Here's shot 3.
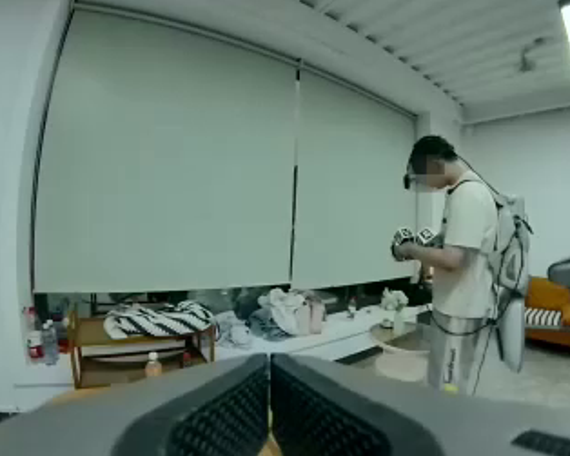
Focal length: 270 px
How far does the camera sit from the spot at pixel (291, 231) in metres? 2.07 m
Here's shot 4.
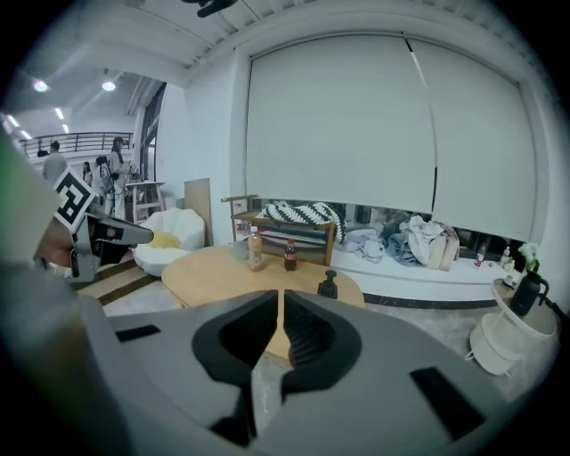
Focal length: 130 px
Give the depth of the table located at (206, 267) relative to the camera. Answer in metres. 0.64 m
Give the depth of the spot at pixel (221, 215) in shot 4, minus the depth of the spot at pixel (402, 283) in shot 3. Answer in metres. -1.55 m
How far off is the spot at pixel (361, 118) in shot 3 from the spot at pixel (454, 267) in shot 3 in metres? 1.80 m
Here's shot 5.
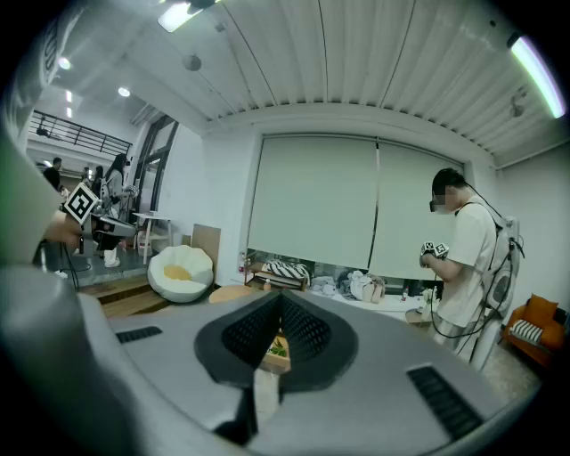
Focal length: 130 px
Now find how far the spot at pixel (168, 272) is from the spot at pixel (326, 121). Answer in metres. 2.89 m
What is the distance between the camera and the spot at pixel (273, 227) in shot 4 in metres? 1.39 m
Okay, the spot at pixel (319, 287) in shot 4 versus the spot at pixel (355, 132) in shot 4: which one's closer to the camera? the spot at pixel (319, 287) in shot 4
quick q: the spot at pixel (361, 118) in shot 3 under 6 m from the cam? yes
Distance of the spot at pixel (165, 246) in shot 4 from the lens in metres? 1.14 m
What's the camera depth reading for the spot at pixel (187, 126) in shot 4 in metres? 1.37 m
